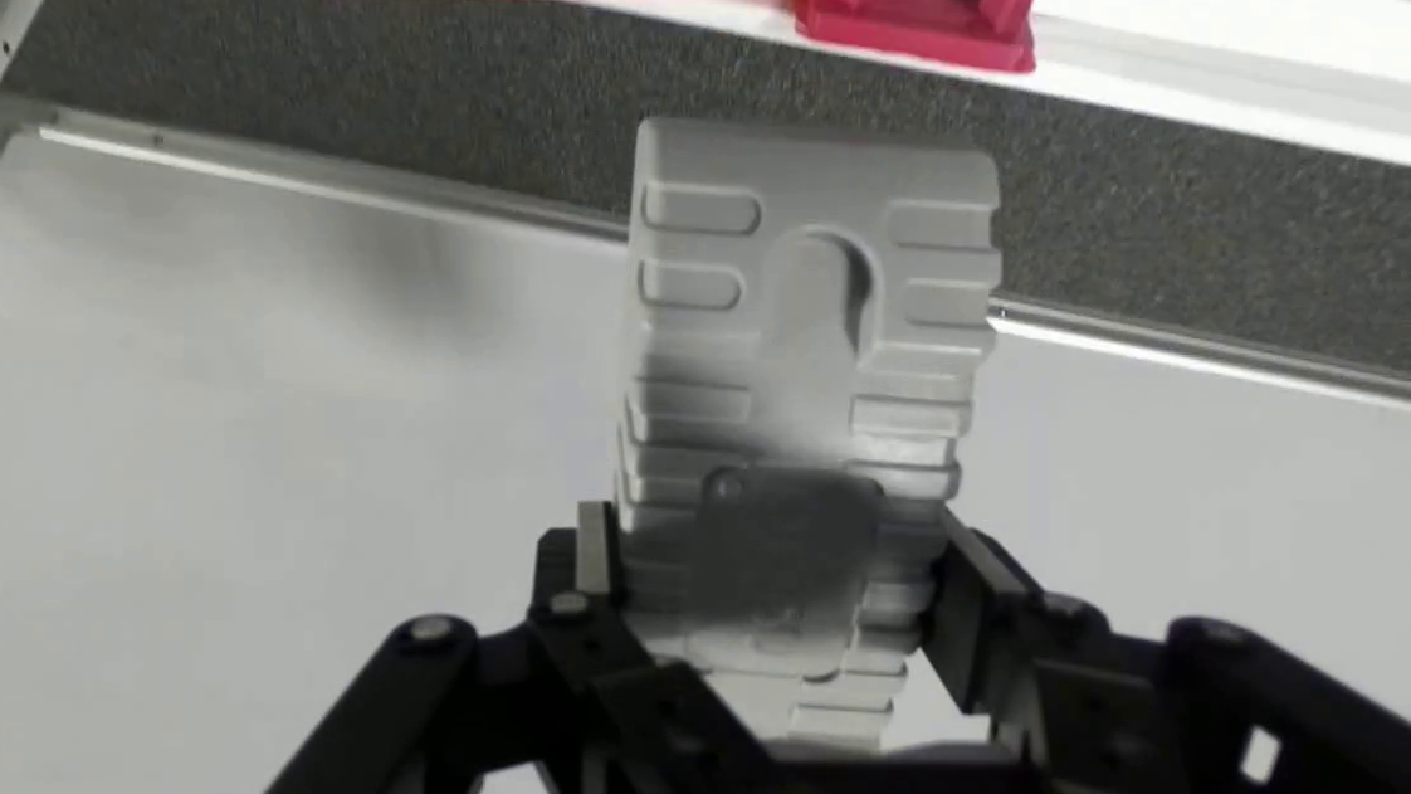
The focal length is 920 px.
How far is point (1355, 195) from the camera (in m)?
1.327
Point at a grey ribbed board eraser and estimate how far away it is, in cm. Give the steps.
Location: (815, 264)
Edge pixels: (620, 420), (954, 449)
Span in pixels = sqrt((954 - 620)^2 + (449 - 420)^2) = 335 px
True span: about 5.3 cm
Depth = focal length * true span / span in pixels = 920 * 5.3 / 335 = 14.6 cm
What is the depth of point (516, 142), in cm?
157.8
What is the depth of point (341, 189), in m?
0.575
